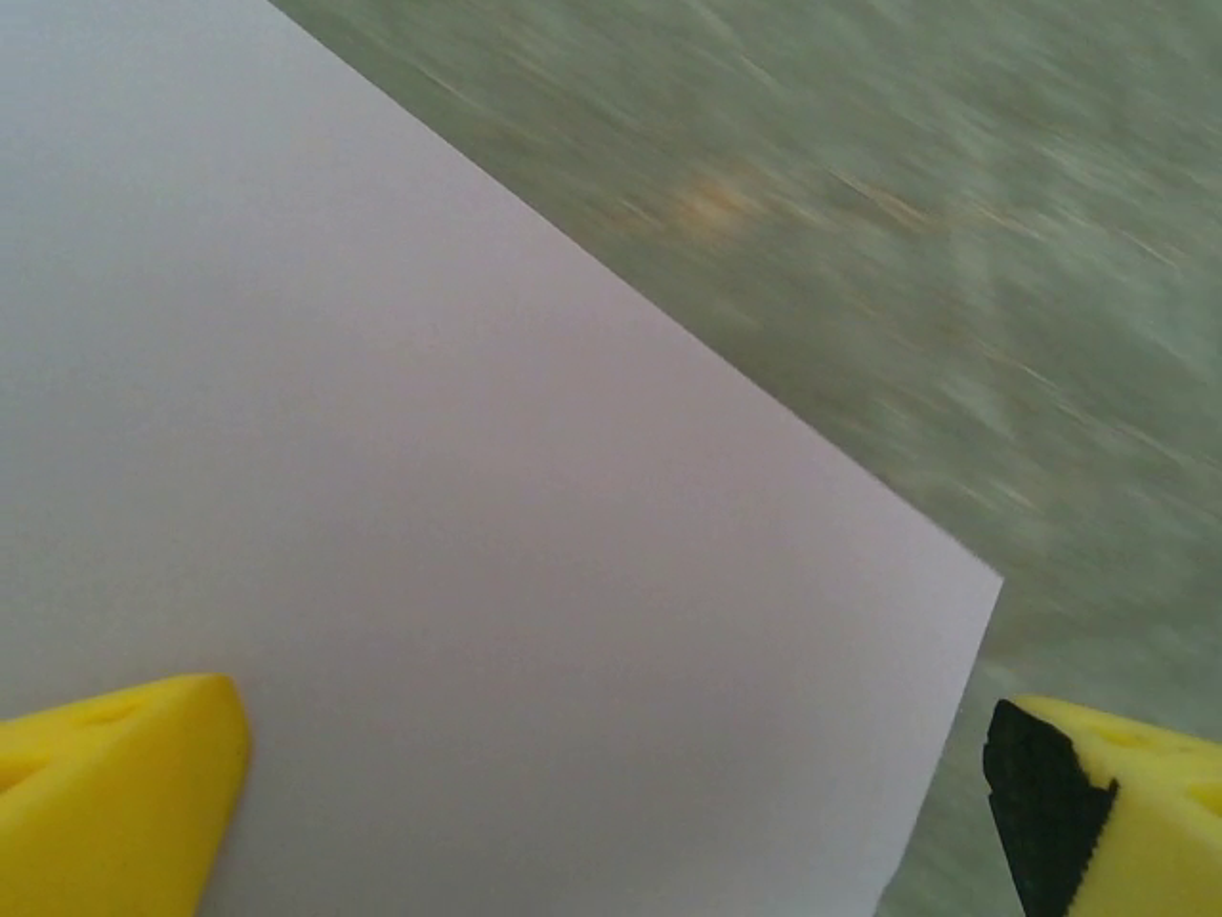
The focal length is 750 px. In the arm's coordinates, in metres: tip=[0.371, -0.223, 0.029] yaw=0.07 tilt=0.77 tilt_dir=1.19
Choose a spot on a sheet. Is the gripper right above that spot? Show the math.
Sheet: at (459, 535)
Where the gripper would land: (563, 723)
Gap right in the picture ≈ -0.016 m
Gap up in the picture ≈ 0.028 m
Picture right, in the arm's axes = (cos(yaw), sin(yaw)) = (cos(0.07), sin(0.07)) = (0.998, 0.070)
Picture up, in the arm's axes = (-sin(yaw), cos(yaw)) = (-0.070, 0.998)
Move = gap right × picture right + gap up × picture up = -0.016 × (0.998, 0.070) + 0.028 × (-0.070, 0.998) = (-0.018, 0.027) m
Target = tip + move = (0.371, -0.223) + (-0.018, 0.027) = (0.353, -0.196) m
Distance to move = √((-0.018)² + 0.027²) = 0.032 m
Lined up (within 0.02 m)? 0.032 ≥ 0.02, so no
